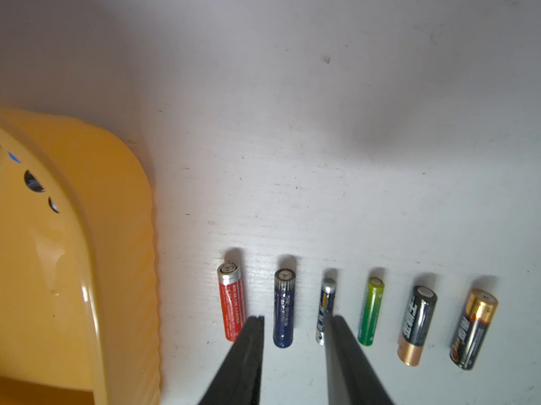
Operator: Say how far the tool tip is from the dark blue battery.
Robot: 64mm
